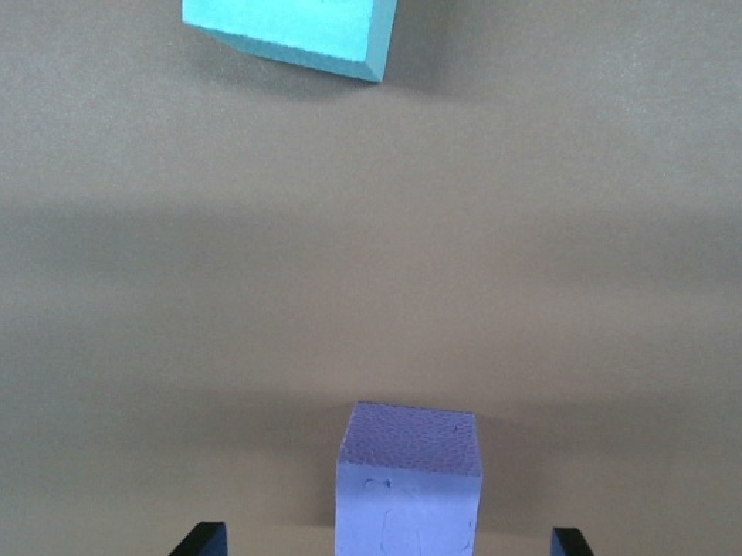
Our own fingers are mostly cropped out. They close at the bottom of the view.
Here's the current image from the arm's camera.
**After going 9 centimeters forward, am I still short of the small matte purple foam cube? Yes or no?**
no

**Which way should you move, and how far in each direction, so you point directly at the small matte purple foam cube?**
0.4 centimeters right; 1.0 centimeters up

